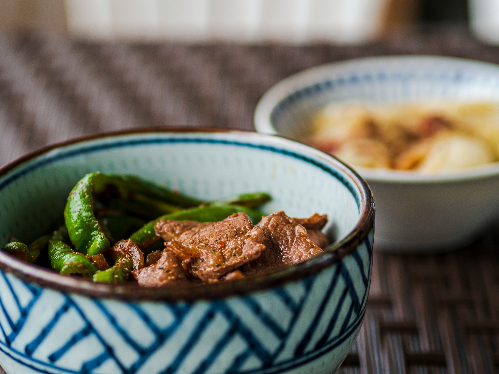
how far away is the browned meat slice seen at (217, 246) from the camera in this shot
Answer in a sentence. The camera is 0.276 m from the browned meat slice seen at (217, 246).
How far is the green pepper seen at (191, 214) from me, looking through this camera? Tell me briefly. Approximately 0.308 m.
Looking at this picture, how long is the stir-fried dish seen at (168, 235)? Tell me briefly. Approximately 0.099 m.
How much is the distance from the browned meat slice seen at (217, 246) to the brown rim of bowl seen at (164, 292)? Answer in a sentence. I'd say 0.052 m.
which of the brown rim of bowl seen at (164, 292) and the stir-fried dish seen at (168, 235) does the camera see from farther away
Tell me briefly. The stir-fried dish, by depth.
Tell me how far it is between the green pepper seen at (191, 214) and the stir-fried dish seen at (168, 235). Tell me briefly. Close to 0.018 m.
